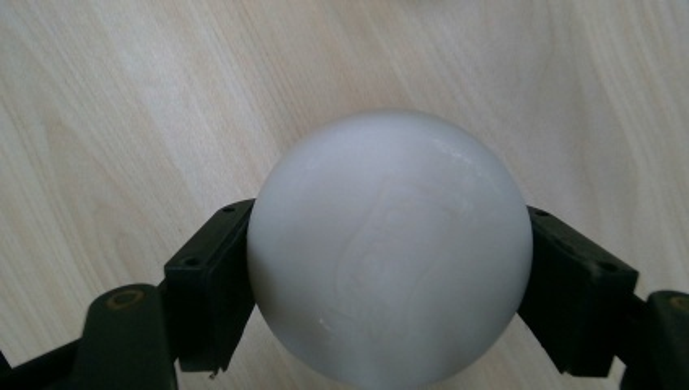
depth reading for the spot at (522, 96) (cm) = 13
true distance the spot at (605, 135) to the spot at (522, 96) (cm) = 4
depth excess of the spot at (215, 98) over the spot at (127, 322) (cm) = 8
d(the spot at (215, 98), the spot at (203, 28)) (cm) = 3
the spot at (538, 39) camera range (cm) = 13
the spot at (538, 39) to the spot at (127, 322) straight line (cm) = 15
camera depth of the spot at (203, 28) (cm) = 13
